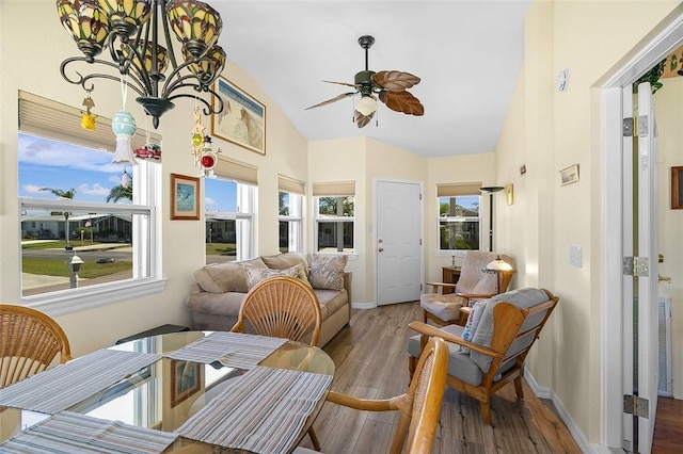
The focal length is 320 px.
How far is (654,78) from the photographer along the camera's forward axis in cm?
163

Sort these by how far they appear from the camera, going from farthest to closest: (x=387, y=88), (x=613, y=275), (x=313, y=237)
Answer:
(x=313, y=237)
(x=387, y=88)
(x=613, y=275)

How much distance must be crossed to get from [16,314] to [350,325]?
3.28 metres

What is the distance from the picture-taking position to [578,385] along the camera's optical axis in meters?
1.93

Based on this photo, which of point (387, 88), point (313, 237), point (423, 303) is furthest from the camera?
point (313, 237)

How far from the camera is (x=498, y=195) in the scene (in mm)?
4793

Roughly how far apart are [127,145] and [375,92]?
1794 mm

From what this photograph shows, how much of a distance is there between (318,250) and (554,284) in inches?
138

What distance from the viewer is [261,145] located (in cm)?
404

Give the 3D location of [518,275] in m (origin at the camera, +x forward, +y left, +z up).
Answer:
(3.38, -1.86, -0.51)

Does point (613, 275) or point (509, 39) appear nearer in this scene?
point (613, 275)

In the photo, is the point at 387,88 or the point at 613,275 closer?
the point at 613,275

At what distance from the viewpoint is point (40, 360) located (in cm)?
137

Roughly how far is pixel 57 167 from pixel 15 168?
0.93ft

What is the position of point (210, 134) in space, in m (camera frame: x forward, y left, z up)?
(3.20, 1.30, 0.92)

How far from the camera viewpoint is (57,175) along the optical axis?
205 centimetres

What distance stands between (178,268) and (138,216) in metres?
0.55

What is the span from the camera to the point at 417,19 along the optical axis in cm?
262

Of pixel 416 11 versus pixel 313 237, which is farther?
pixel 313 237

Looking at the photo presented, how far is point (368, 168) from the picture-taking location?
16.3ft

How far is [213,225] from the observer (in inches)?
135

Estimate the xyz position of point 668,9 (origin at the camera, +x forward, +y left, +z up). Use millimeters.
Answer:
(1163, -1185, 791)

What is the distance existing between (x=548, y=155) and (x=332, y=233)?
338cm
